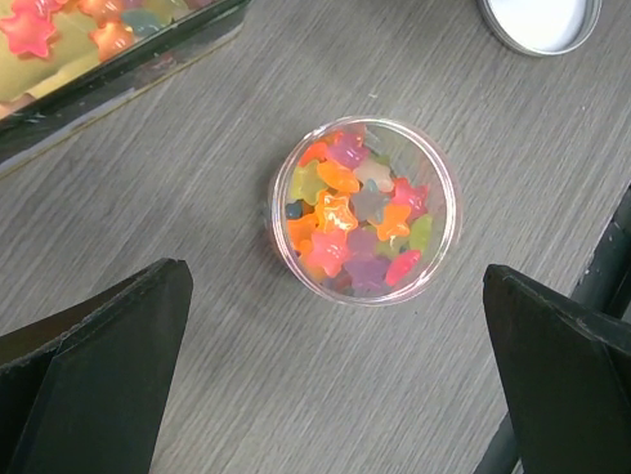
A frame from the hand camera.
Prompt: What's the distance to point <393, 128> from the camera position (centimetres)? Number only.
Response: 22.1

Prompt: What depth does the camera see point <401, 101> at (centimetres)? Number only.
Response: 27.8

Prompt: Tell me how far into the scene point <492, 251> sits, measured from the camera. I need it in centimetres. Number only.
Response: 29.4

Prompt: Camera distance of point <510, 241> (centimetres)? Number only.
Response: 29.7

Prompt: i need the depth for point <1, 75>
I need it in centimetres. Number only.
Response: 22.7

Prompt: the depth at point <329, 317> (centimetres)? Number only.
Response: 27.1

